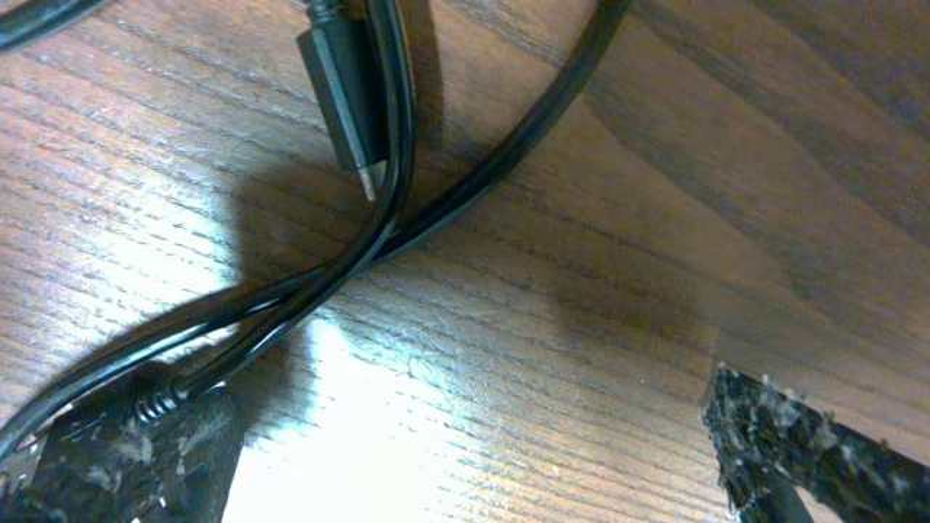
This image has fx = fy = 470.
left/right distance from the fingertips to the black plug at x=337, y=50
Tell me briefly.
Looks like 19 mm left.

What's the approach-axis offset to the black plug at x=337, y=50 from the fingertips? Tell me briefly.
About 9 mm.

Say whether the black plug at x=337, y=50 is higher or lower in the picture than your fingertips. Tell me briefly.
In the picture, the black plug at x=337, y=50 appears higher than the fingertips.

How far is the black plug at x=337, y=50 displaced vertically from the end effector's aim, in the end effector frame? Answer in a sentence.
The black plug at x=337, y=50 is 70 mm up.

